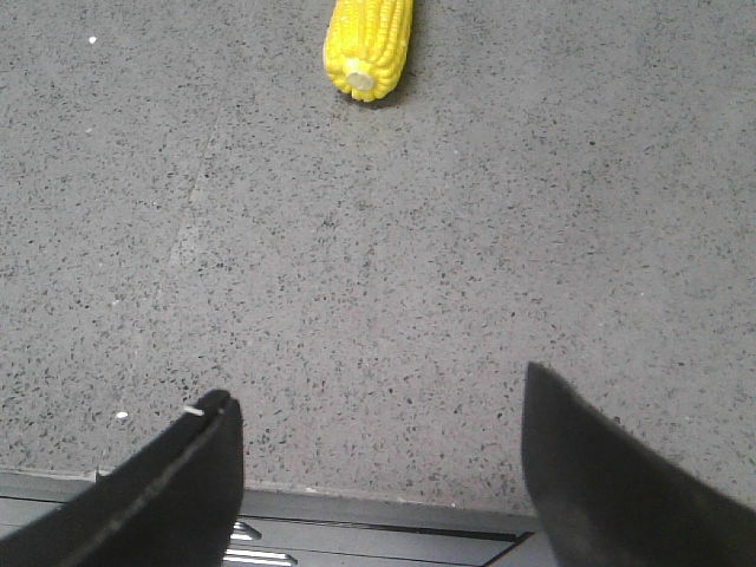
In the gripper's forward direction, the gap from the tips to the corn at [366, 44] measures 28 cm.
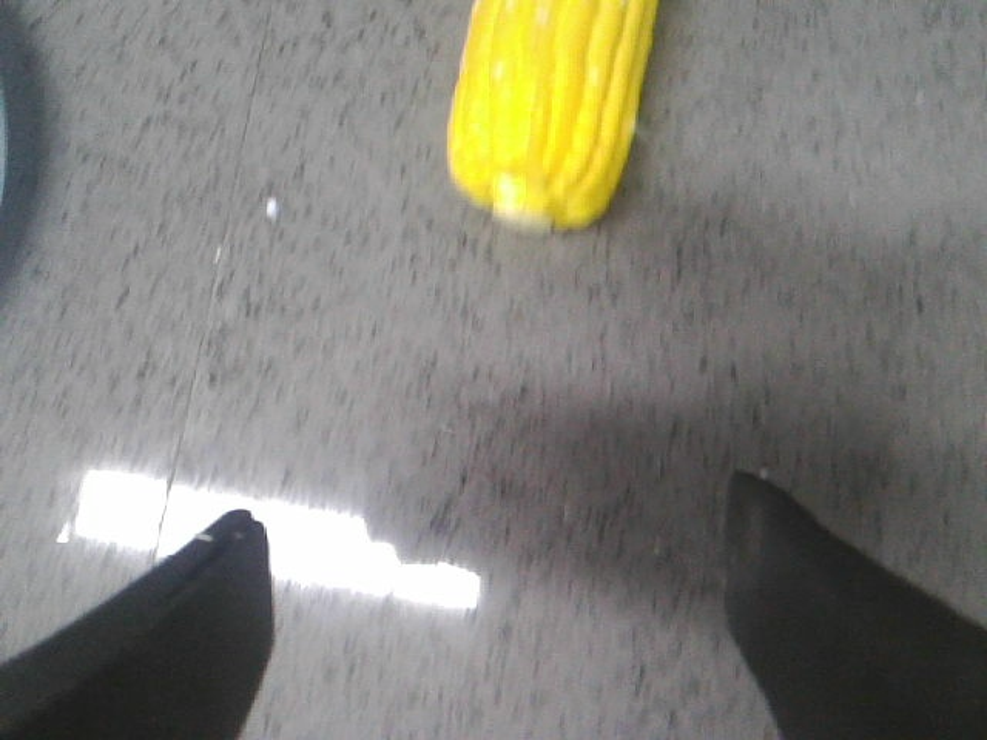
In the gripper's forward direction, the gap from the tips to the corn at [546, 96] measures 11 cm.
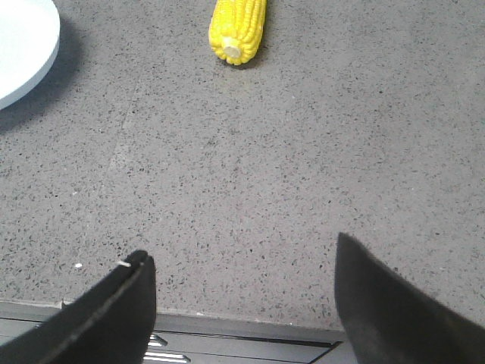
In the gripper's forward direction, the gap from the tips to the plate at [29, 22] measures 35 cm.
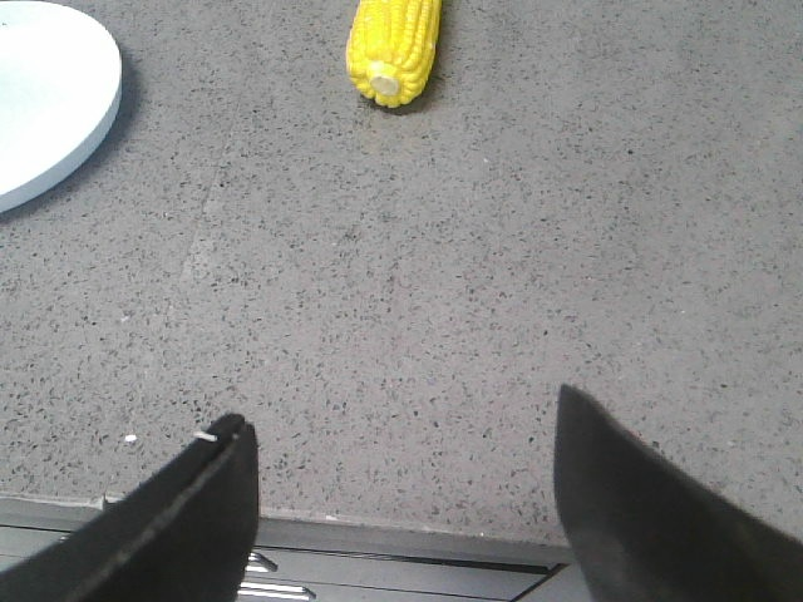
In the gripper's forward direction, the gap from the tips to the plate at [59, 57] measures 34 cm.
